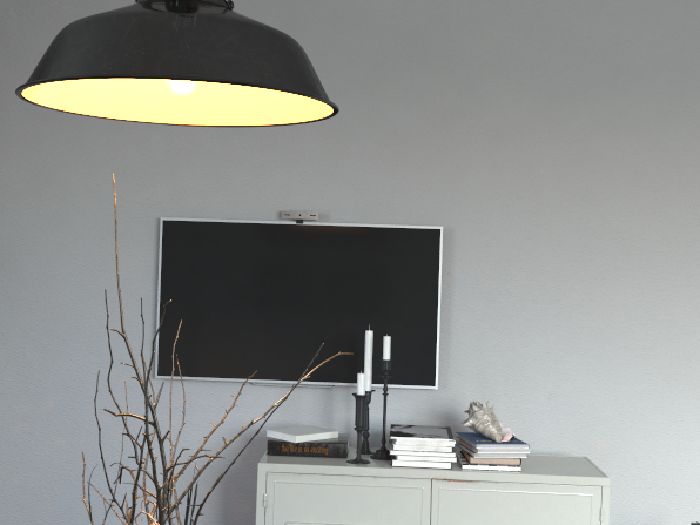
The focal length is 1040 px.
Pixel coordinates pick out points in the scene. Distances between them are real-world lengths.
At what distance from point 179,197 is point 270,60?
252cm

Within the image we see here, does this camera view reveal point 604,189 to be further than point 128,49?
Yes

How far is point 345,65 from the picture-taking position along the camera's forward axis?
3.94 m

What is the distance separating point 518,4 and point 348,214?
102 centimetres

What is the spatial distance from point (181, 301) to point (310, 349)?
52cm

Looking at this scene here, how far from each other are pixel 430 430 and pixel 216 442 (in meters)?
0.86

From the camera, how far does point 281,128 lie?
155 inches

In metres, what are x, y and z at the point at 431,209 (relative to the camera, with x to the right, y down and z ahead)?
(0.31, -0.20, 3.93)

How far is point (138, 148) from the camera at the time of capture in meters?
3.96

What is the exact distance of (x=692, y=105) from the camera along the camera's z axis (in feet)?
12.8

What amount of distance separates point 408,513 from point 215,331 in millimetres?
1025

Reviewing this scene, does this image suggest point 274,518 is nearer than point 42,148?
Yes

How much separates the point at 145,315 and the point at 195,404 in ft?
1.28

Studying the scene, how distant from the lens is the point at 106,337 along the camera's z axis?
3.96 m

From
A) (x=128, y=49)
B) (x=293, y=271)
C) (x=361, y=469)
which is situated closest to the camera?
(x=128, y=49)

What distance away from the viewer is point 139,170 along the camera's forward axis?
156 inches

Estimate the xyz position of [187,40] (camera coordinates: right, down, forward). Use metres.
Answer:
(-0.23, -0.31, 1.44)

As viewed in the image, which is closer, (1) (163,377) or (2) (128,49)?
(2) (128,49)

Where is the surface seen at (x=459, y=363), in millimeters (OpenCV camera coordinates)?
(413, 380, 3923)

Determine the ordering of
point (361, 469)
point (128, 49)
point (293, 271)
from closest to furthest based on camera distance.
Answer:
point (128, 49), point (361, 469), point (293, 271)

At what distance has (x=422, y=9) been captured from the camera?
155 inches

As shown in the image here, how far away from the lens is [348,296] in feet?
12.8

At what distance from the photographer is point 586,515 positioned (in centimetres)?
339
